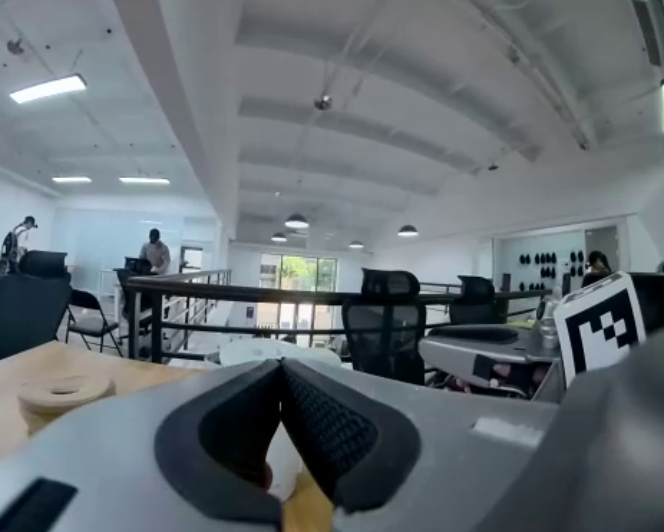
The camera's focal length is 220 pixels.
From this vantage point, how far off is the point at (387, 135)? I'd say 151.3 inches.
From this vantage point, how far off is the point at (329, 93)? I'd say 107.9 inches.
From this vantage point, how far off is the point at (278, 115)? I'd say 121.9 inches.
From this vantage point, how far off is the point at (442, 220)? I'd say 230.2 inches.
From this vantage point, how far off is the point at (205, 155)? I'd say 66.8 inches.
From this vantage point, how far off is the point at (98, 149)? I'd say 110.2 inches.
